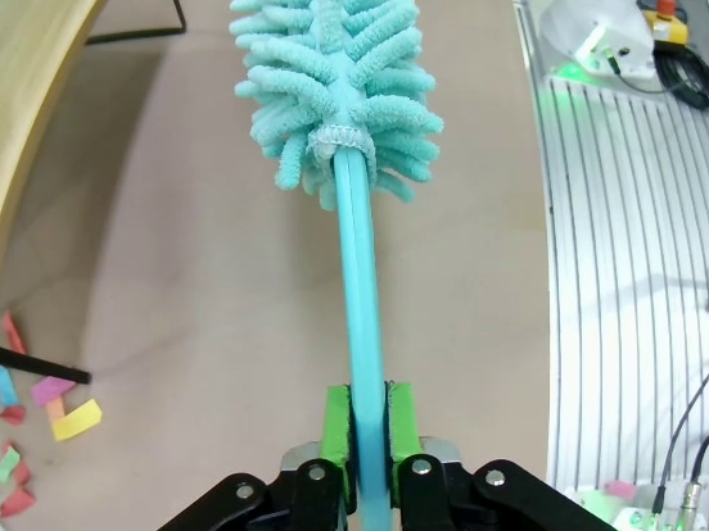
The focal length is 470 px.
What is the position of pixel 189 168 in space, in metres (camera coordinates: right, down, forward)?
(-0.156, -0.093, 0.418)

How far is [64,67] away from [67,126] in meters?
0.200

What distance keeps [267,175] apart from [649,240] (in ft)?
1.700

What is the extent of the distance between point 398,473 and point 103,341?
347 mm

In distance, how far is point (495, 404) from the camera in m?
0.359

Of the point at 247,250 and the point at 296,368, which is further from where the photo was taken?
the point at 247,250

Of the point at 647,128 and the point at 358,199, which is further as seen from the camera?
the point at 647,128

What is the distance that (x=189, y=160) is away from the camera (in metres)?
0.421

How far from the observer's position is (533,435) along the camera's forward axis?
0.351m

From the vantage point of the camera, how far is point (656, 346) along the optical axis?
1.699ft

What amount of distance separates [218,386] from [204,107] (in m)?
0.277

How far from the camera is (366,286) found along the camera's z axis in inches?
5.12

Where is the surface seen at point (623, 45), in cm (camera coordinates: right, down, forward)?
(43.1, -35.4, 60.2)

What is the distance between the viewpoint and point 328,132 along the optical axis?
126 millimetres

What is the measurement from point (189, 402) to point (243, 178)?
20.3 centimetres

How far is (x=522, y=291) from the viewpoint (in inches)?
15.36

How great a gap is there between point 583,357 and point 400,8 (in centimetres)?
49.8

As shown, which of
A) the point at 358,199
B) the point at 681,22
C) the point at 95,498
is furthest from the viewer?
the point at 681,22

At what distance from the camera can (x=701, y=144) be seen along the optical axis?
63.0 centimetres

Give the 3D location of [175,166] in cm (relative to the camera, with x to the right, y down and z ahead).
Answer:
(-17.1, -9.6, 41.9)

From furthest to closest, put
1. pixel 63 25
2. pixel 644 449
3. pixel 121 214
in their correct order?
pixel 644 449, pixel 121 214, pixel 63 25

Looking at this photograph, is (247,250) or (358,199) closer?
(358,199)

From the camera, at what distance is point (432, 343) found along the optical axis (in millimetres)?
374
